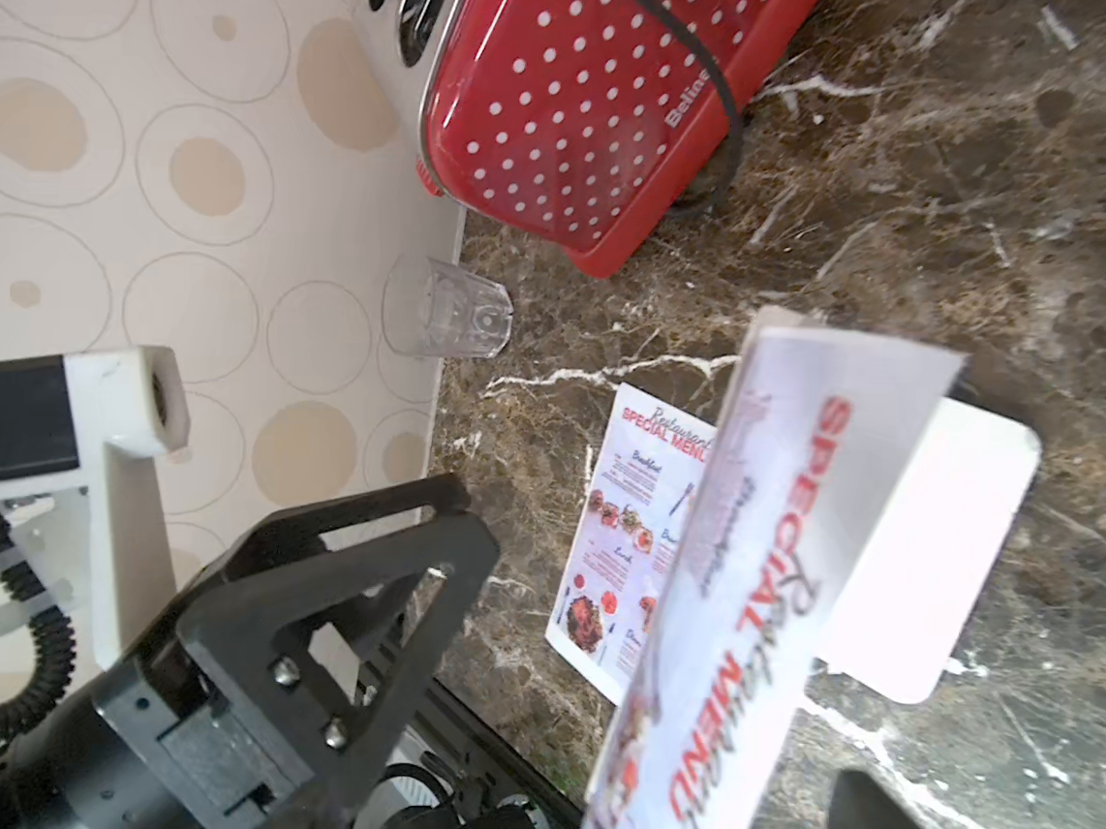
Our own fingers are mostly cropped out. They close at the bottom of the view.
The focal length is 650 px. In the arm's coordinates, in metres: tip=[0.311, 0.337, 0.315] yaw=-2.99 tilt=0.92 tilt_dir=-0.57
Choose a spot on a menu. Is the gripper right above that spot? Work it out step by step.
Menu: at (655, 451)
Spot straight below the gripper: (1036, 598)
Offset right in the image ≈ -0.224 m
Offset up in the image ≈ 0.076 m
Image right, in the arm's axes = (cos(yaw), sin(yaw)) = (cos(-2.99), sin(-2.99)) = (-0.989, -0.151)
Image up, in the arm's axes = (-sin(yaw), cos(yaw)) = (0.151, -0.989)
Move = offset right · image right + offset up · image up = -0.224 · (-0.989, -0.151) + 0.076 · (0.151, -0.989) = (0.233, -0.041) m
New position = tip + move = (0.311, 0.337) + (0.233, -0.041) = (0.544, 0.296) m
Distance to move = √(0.233² + (-0.041)²) = 0.237 m
Lined up (within 0.02 m)? 0.237 ≥ 0.02, so no
